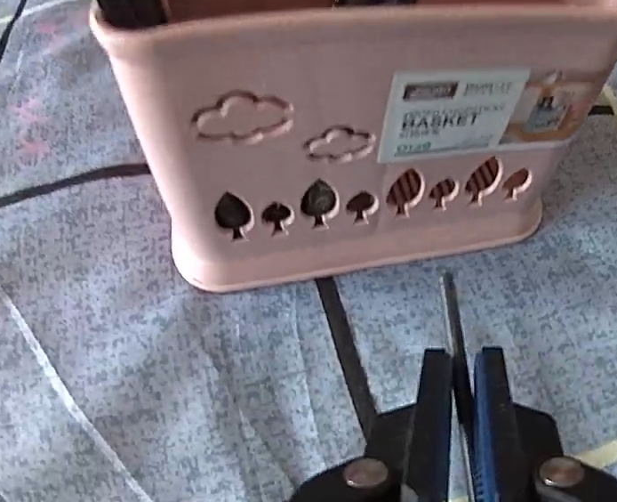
pixel of the pink plastic utensil basket:
<325, 147>
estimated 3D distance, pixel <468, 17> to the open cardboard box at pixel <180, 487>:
Not visible.
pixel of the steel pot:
Steel pot not found.
range to pixel <452, 9>:
0.111 m.
